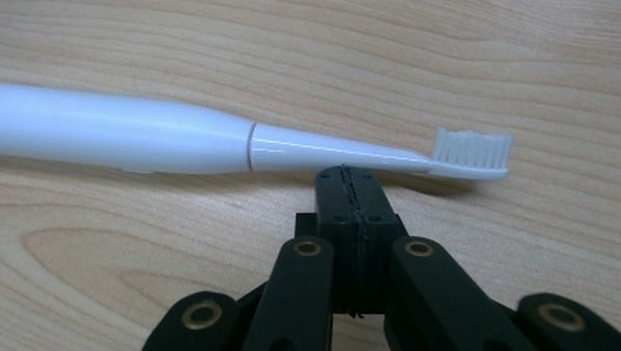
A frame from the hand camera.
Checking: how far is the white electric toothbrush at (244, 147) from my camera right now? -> It's 0.109 m away.
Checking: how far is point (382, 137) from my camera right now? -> It's 0.123 m away.
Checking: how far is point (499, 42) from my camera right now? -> It's 0.133 m away.
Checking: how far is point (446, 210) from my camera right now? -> It's 0.114 m away.
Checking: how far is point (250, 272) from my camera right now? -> It's 0.110 m away.
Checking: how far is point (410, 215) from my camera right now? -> It's 0.114 m away.
